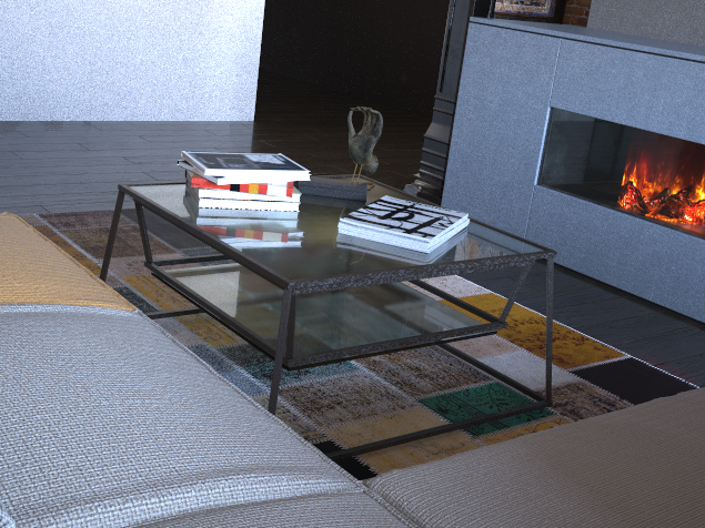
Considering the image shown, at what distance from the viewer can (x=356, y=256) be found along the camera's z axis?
208cm

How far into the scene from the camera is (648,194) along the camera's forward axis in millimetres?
3368

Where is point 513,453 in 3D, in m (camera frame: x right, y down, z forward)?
(0.22, 0.26, 1.38)

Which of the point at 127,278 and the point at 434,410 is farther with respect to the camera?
the point at 127,278

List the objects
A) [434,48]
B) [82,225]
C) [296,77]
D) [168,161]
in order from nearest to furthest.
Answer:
[82,225] < [168,161] < [434,48] < [296,77]

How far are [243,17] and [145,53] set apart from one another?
0.65 m

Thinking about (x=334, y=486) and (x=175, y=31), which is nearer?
(x=334, y=486)

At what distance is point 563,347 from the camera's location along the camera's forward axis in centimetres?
286

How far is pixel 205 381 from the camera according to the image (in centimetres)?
147

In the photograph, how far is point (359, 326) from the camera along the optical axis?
2.28 meters

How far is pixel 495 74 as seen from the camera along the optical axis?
12.6 ft

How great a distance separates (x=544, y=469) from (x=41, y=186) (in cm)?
303

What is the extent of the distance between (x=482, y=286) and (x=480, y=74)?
100cm

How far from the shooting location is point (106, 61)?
5.30 m

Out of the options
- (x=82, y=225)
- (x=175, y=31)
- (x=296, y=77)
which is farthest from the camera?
(x=296, y=77)

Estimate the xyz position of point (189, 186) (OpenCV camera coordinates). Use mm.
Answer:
(-409, -193, 2455)

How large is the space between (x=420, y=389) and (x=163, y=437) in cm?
129

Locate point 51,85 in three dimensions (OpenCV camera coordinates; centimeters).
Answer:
(-159, -94, 516)

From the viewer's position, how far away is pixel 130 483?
1112mm

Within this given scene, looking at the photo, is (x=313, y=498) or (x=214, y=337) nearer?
(x=313, y=498)

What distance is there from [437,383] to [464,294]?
2.48 feet

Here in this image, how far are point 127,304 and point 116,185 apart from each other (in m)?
2.37

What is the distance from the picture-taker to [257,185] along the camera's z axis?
2.31 m
